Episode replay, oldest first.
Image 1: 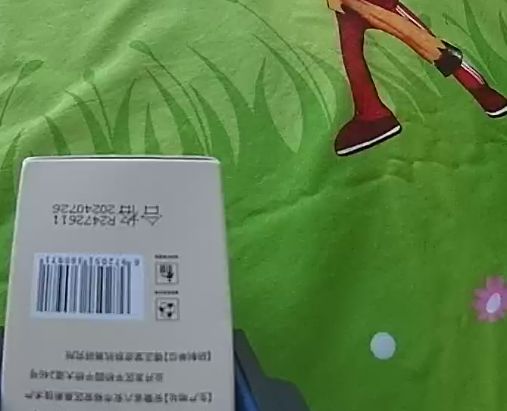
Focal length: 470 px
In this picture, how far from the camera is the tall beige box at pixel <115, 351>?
About 3.6 inches

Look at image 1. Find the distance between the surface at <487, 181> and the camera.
About 7.8 inches

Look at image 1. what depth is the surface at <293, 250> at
About 6.7 inches

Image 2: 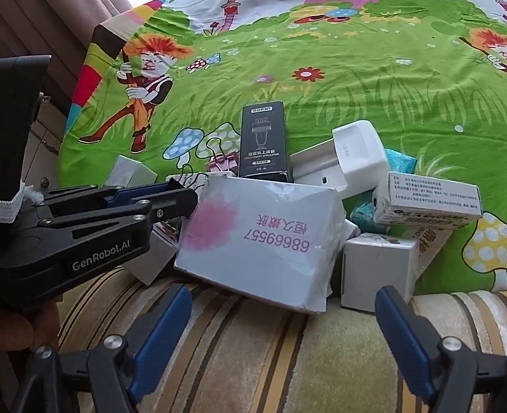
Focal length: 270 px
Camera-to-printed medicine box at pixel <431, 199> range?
About 5.6 inches

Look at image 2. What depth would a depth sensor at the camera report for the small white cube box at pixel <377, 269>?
About 5.4 inches

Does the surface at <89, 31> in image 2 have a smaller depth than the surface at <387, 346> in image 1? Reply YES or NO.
NO

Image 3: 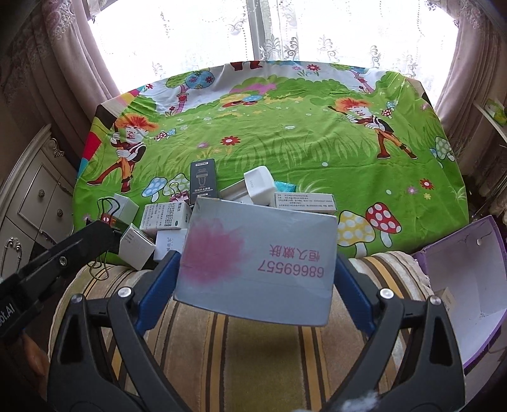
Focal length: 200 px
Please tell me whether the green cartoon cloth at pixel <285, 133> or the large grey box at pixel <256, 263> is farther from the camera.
The green cartoon cloth

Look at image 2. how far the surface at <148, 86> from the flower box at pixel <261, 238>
About 15.1 inches

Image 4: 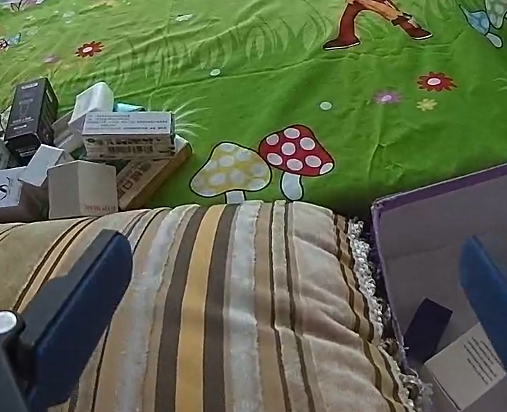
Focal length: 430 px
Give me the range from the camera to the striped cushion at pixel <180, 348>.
About 6.9 inches

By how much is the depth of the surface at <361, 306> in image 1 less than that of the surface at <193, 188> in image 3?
3.7 inches

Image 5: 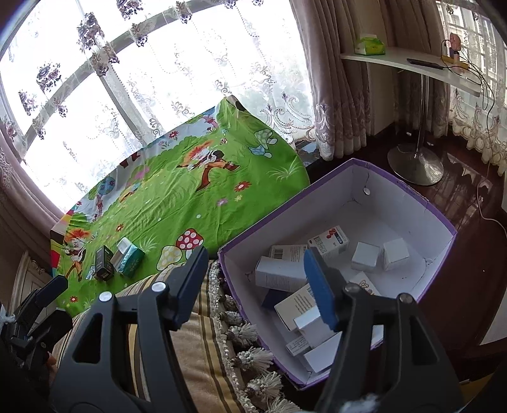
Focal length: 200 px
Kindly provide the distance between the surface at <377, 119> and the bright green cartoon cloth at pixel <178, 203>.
About 52.4 inches

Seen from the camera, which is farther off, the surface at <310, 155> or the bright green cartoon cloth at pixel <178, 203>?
The surface at <310, 155>

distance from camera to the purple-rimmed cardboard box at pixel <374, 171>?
About 12.0 inches

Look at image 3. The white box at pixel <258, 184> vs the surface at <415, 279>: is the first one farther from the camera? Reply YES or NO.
YES

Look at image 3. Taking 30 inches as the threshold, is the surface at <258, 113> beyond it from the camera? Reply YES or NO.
NO

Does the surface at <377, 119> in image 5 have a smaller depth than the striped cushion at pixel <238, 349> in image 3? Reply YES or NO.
NO

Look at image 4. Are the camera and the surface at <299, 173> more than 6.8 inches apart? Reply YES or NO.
YES

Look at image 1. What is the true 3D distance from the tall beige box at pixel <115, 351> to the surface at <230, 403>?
About 1.1 inches

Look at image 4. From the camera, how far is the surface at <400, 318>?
About 13.5 inches

